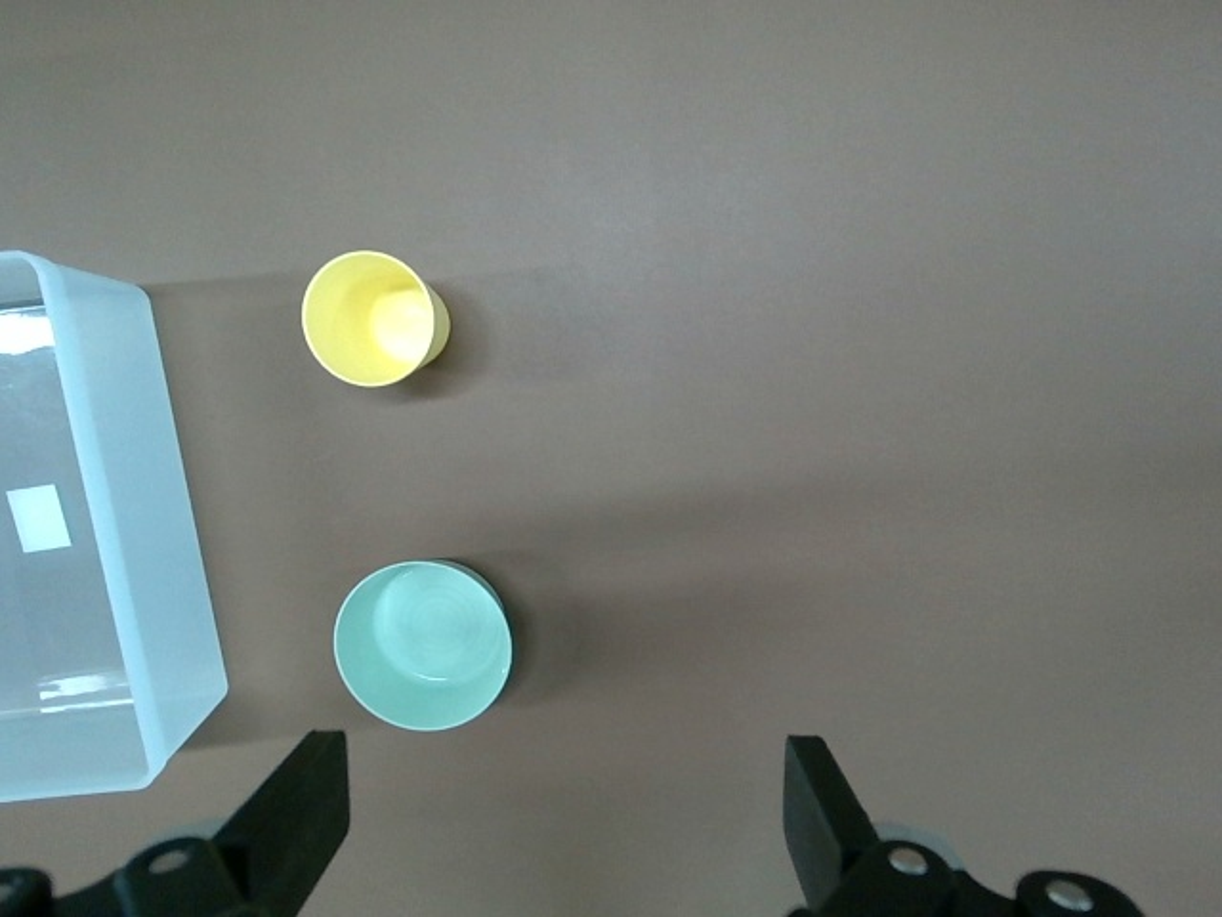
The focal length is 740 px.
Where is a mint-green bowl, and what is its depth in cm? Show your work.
Pixel: (422, 629)
Edge pixels: (335, 645), (510, 645)
Apparent span = 510 - 335 = 175 px
Actual span ~ 11.9 cm
Distance from the camera = focal length * actual span / apparent span = 740 * 11.9 / 175 = 50.3 cm
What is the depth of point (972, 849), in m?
0.56
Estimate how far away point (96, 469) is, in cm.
42.6
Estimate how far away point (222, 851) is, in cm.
11.0
